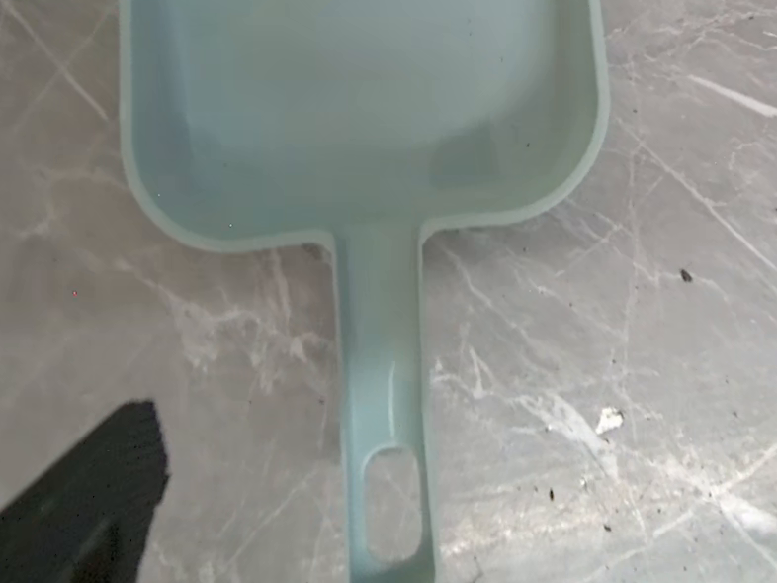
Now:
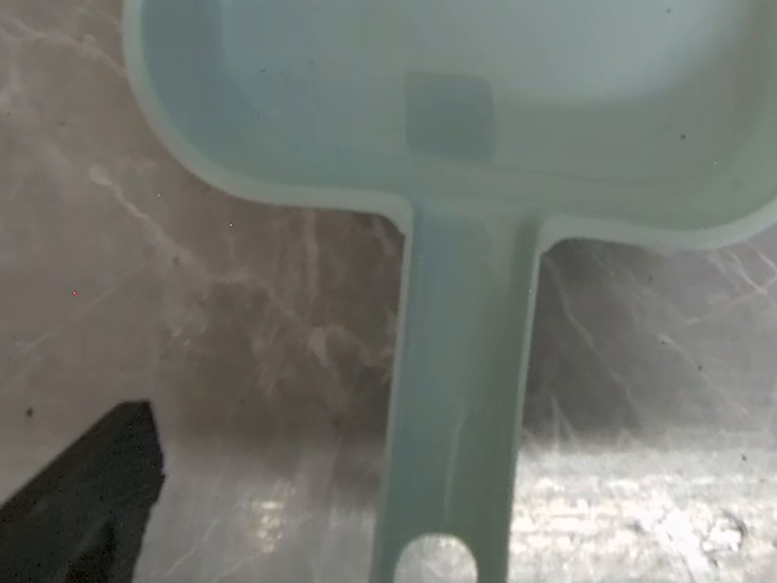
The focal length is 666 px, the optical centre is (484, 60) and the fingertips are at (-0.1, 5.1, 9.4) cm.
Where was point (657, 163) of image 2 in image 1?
[514, 166]
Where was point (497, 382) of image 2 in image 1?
[410, 338]
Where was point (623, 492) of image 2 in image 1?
[532, 405]
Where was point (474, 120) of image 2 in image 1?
[376, 163]
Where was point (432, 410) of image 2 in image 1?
[369, 366]
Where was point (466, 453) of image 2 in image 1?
[399, 392]
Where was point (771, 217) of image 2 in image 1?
[575, 181]
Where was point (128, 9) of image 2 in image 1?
[123, 142]
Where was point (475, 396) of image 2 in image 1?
[399, 352]
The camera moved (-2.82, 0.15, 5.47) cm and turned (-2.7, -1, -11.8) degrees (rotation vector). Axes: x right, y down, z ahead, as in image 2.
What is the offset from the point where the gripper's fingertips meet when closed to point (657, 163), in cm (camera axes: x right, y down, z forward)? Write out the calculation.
In image 1: (514, 166)
Lens distortion: small
With the camera's turn undone = (514, 166) rotated by (2.7, 1, 11.8) degrees = (506, 139)
Parallax in x = 506 − 657 = -151 px
Pixels from centre = 506 − 484 = 22 px
Depth = (focal length × move right − pixels from centre × move ahead) / parallax = (666 × (-2.82) − 22 × 5.47) / (-151) = (-1878.12 − 120.34) / (-151) = -1998.46 / (-151) = 13.2 cm
Right of the camera ≈ 3.5 cm
Down from the camera ≈ 1.9 cm
Offset = (right, down, depth) − fingertips = (3.5, 1.9, 13.2) − (-0.1, 5.1, 9.4) = (3.6, -3.2, 3.8) cm
Between the fingers? no
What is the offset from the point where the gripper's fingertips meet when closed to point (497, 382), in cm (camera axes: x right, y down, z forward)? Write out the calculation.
In image 1: (410, 338)
Lens distortion: small
With the camera's turn undone = (410, 338) rotated by (2.7, 1, 11.8) degrees = (372, 282)
Parallax in x = 372 − 497 = -125 px
Pixels from centre = 372 − 484 = -112 px
Depth = (focal length × move right − pixels from centre × move ahead) / parallax = (666 × (-2.82) − (-112) × 5.47) / (-125) = (-1878.12 − (-612.64)) / (-125) = -1265.48 / (-125) = 10.1 cm
Right of the camera ≈ 0.2 cm
Down from the camera ≈ 4.6 cm
Offset = (right, down, depth) − fingertips = (0.2, 4.6, 10.1) − (-0.1, 5.1, 9.4) = (0.3, -0.5, 0.7) cm
Between the fingers? maybe
